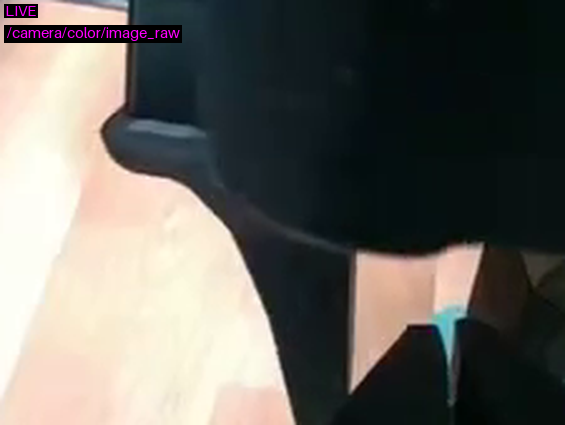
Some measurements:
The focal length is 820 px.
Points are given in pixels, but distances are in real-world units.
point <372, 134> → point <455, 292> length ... 37.4 cm
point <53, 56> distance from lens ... 51.3 cm
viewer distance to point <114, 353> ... 39.1 cm
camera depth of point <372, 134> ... 4.0 cm
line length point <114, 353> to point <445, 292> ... 16.2 cm
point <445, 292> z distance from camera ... 40.2 cm
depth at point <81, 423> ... 37.1 cm
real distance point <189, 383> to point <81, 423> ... 4.9 cm
